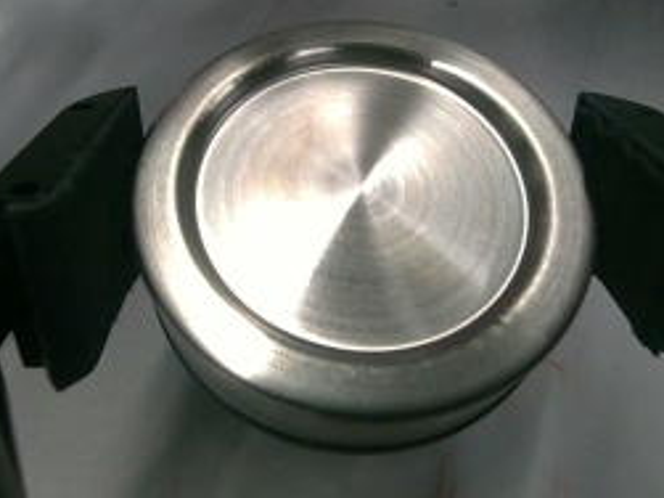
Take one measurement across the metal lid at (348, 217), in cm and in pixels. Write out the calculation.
Physical span ≈ 6.6 cm
Endpoints: (203, 72), (513, 383)
Span in pixels = √((513 − 203)² + (383 − 72)²) = 439 px
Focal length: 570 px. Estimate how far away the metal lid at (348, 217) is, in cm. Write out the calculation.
Distance = focal length × physical span / span in pixels = 570 × 6.6 / 439 = 8.6 cm
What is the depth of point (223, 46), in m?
0.167
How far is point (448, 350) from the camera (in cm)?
7.5
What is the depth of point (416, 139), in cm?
9.3
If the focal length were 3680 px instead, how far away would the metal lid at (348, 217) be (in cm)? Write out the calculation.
Distance = focal length × physical span / span in pixels = 3680 × 6.6 / 439 = 55.3 cm
